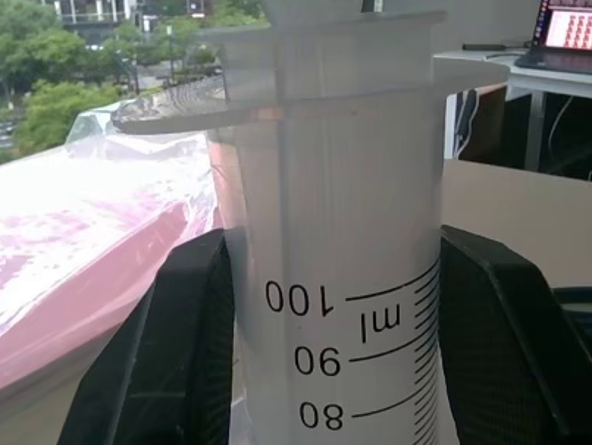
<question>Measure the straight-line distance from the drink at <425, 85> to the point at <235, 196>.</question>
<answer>no drink in view</answer>
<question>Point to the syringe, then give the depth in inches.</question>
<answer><344, 345>, 3.4 inches</answer>
